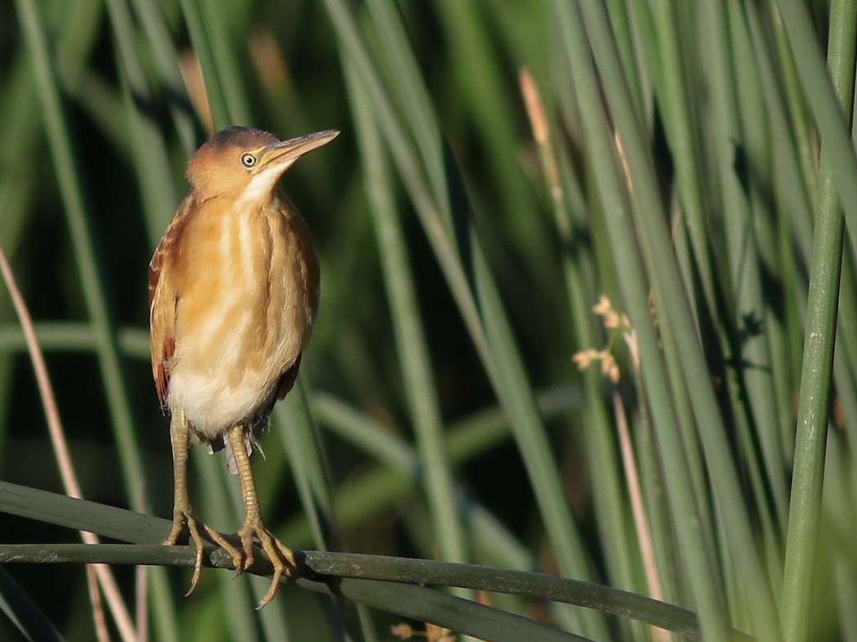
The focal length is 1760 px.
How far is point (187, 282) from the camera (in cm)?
91.6
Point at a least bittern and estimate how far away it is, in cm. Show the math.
Pixel: (230, 317)
Edge pixels: (191, 590), (242, 127)
Span in pixels = √((242 − 191)² + (590 − 127)²) = 466 px
Real span ≈ 24.0 cm
Depth = focal length × real span / span in pixels = 1760 × 24.0 / 466 = 90.6 cm
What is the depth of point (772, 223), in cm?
87.8
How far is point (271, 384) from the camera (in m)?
0.909
